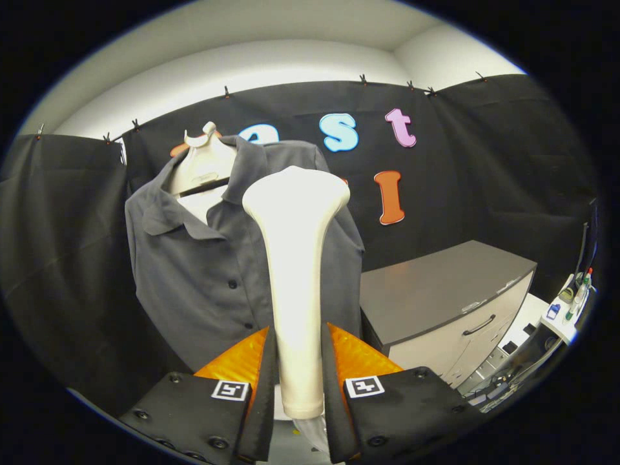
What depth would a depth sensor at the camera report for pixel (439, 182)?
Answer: 120.4 cm
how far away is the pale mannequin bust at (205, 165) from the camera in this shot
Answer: 32.6 cm
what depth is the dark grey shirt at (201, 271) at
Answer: 32.0 cm
